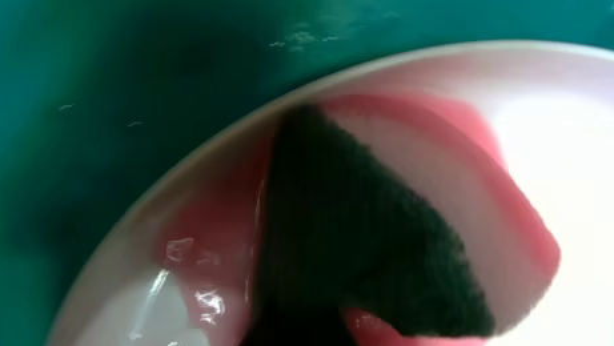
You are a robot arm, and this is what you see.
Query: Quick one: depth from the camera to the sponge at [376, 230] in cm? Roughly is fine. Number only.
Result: 9
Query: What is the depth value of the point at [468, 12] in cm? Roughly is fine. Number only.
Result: 9
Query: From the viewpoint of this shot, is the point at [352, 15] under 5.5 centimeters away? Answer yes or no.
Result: No
